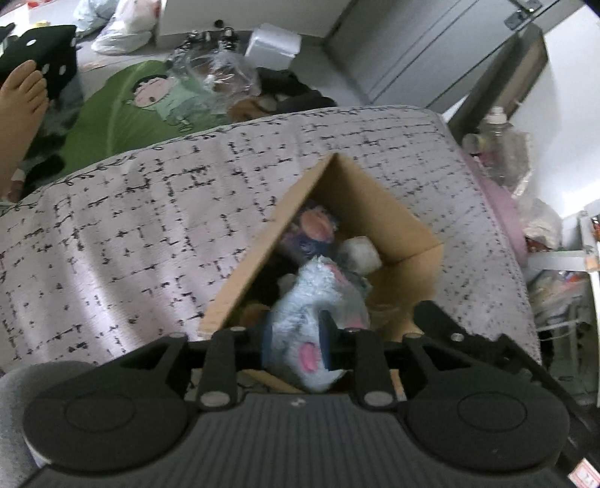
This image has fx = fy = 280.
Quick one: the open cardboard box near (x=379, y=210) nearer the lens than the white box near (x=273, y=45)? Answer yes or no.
yes

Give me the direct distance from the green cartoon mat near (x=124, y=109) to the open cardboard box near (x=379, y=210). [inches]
Close to 35.2 in.

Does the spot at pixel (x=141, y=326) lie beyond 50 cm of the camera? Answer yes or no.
no

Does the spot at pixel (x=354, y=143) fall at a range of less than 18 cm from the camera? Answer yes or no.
no

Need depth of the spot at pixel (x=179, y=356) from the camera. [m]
0.080 m from the camera.

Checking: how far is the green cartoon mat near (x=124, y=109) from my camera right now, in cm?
Approximately 70.9 cm.

